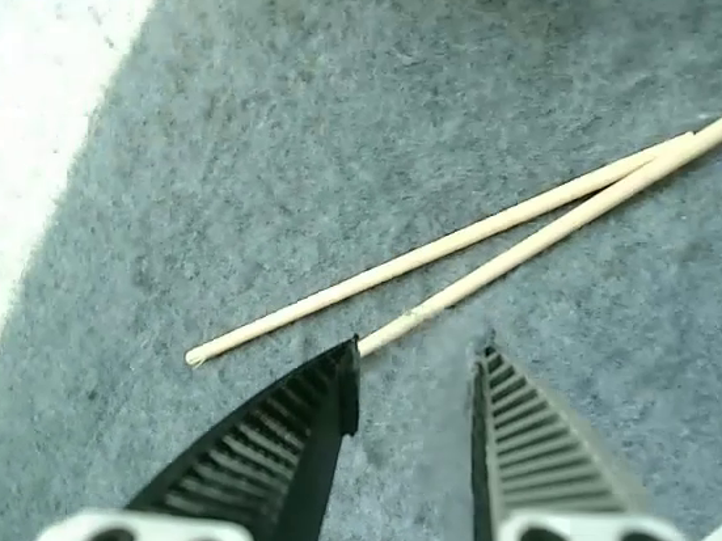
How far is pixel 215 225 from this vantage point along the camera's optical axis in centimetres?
22.8

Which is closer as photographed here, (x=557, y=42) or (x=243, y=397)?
(x=557, y=42)

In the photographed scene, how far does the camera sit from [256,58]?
0.676 feet

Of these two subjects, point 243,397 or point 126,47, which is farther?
point 243,397

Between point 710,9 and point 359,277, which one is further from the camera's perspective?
point 359,277

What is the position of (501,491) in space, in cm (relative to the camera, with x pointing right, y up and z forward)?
(2.0, -3.1, 8.4)

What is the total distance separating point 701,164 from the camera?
0.548ft

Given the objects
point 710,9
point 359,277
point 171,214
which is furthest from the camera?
point 171,214

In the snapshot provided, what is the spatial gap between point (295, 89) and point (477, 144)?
66mm

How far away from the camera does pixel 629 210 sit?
0.578 ft

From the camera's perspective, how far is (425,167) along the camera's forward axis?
7.65 inches

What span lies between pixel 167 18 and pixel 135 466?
0.192 meters

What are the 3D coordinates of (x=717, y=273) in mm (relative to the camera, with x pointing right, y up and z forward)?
(105, -1, 172)

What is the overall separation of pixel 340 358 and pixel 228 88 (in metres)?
0.127

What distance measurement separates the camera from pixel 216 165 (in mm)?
222

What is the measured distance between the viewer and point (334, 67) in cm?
19.7

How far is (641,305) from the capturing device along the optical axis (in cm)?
18.2

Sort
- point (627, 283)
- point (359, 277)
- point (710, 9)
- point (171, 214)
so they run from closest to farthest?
point (710, 9), point (627, 283), point (359, 277), point (171, 214)

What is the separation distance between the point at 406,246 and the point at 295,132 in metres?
0.056

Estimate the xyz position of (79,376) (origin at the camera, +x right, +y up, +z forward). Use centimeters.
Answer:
(-12.7, -4.8, 27.2)

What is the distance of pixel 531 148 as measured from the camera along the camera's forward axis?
18.2 cm

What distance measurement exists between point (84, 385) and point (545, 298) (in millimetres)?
206

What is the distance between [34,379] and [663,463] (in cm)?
26.7
